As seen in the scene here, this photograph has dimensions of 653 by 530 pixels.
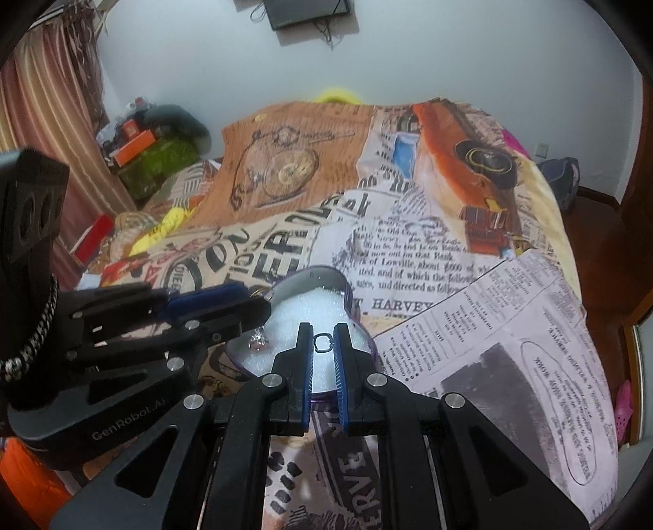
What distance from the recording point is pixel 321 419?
0.140 meters

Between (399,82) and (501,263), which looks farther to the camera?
(399,82)

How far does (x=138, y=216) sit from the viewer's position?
815 millimetres

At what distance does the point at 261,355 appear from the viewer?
157 millimetres

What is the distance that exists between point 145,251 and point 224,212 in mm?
187

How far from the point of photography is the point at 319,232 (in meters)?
0.245

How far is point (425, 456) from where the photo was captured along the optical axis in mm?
44

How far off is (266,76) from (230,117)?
0.375 metres

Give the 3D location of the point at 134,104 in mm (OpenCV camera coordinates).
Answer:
(-1180, -1066, 1030)

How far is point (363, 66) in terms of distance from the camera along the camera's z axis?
92.2 centimetres

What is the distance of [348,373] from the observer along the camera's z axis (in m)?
0.086

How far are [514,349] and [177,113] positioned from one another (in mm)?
1736

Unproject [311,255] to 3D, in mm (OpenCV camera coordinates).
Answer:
(-6, -13, 235)

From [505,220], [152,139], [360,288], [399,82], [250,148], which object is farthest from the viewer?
[152,139]

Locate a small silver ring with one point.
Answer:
(323, 341)

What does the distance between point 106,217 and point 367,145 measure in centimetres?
123.5

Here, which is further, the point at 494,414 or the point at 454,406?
the point at 494,414

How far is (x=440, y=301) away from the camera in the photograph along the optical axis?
0.176 meters
